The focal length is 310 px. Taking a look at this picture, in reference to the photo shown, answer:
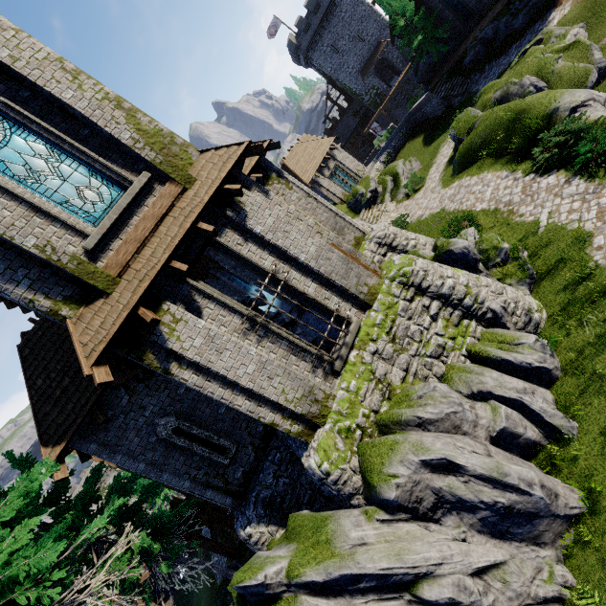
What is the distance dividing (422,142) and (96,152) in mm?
32062

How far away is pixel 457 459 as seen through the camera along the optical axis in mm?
6813

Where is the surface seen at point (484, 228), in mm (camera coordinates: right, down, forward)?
(7753, -3189, 13066)

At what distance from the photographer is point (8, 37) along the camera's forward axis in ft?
25.0

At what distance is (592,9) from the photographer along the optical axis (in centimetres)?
1888

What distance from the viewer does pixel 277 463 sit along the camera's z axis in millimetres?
10407

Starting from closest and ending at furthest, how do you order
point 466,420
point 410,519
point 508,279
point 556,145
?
point 410,519 < point 466,420 < point 508,279 < point 556,145

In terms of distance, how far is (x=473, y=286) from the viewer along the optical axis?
9808 millimetres

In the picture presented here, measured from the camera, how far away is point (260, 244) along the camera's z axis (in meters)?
8.85

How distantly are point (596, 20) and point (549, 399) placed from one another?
24738 mm

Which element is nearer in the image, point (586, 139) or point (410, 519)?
point (410, 519)

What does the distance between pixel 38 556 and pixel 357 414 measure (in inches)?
269

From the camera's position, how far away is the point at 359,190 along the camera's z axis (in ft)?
90.7

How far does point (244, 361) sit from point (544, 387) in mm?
8594

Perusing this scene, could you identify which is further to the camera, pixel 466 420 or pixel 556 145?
pixel 556 145

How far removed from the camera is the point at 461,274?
10.0m

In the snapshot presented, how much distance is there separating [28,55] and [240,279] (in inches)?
758

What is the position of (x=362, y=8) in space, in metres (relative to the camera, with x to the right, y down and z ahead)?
(8.70, -43.30, 45.14)

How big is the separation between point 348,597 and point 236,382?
523cm

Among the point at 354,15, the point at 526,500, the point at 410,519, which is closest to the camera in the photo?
the point at 526,500

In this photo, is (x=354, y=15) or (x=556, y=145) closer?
(x=556, y=145)

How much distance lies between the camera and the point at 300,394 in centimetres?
829

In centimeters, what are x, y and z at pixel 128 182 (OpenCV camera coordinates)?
(-446, -309, 786)
